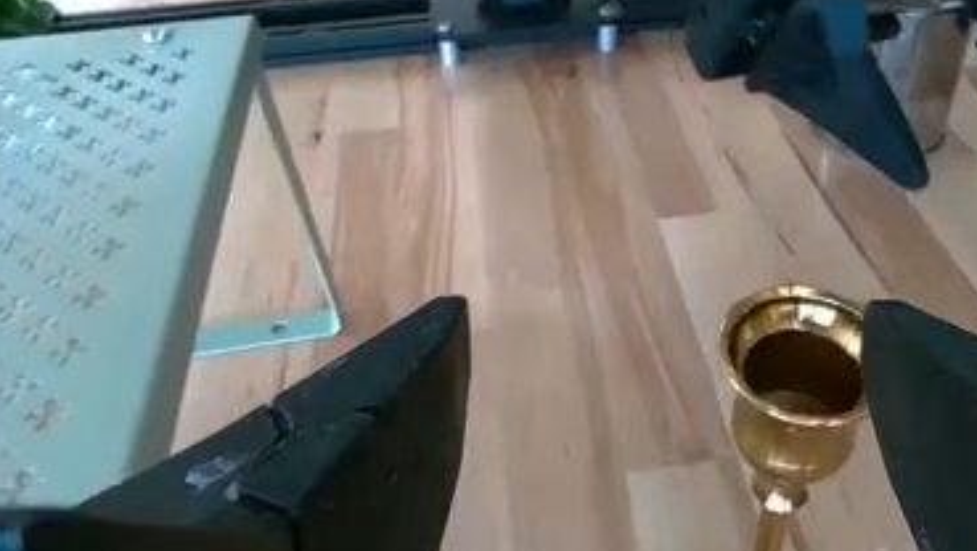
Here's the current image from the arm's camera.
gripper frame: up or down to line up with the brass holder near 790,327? down
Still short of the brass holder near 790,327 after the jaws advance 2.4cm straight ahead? yes
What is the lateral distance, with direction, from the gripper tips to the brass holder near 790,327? 2.8cm right
